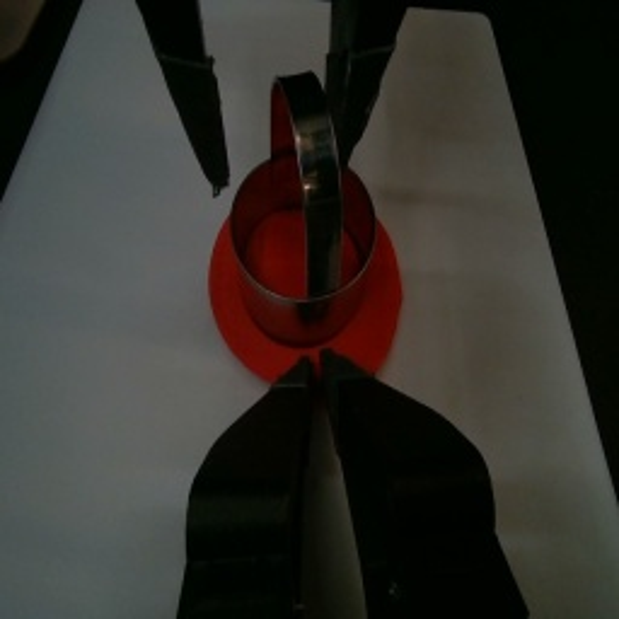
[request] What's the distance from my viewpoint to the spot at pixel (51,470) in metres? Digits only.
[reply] 0.137
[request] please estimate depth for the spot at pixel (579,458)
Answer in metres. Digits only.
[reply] 0.144
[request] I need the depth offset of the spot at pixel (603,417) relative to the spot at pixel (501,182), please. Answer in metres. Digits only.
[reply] -0.040
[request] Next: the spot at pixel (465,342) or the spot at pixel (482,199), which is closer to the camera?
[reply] spot at pixel (465,342)
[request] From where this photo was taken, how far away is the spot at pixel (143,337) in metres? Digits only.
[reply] 0.156
